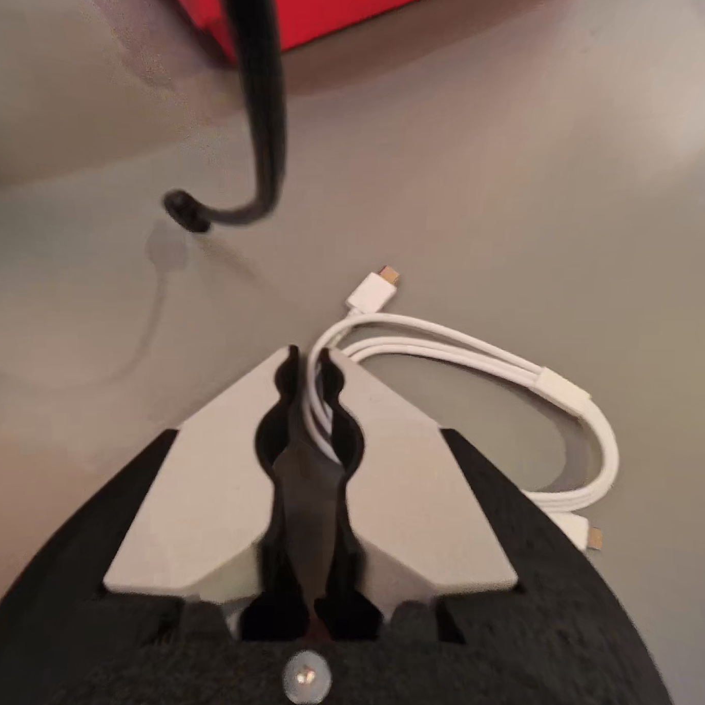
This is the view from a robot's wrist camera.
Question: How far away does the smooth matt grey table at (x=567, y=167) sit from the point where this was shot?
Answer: 8.7 in

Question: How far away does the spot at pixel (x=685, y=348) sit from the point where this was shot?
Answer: 7.9 in

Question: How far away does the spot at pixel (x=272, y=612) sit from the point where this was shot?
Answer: 4.9 in

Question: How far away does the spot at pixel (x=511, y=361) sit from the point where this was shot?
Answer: 6.6 in

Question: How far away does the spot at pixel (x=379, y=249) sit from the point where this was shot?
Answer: 7.1 in

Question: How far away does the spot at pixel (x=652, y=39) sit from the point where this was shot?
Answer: 10.4 in

